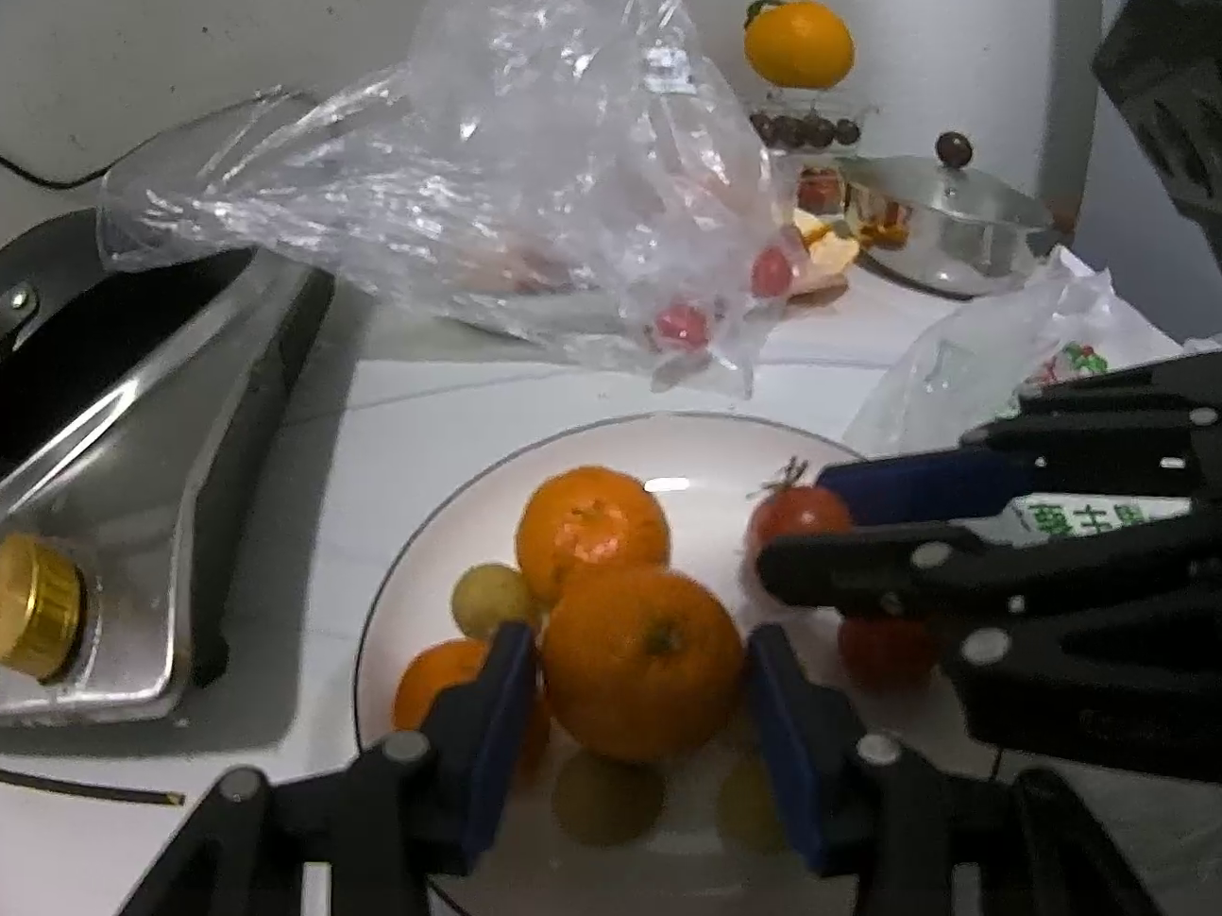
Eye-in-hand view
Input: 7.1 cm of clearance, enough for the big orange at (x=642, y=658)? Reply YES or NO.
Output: YES
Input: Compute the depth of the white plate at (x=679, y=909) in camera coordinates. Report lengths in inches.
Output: 4.3 in.
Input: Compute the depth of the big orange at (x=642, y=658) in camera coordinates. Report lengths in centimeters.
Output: It's roughly 9.8 cm from the lens.
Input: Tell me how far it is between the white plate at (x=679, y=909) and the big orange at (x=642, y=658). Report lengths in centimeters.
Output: Best guess: 6.9 cm.
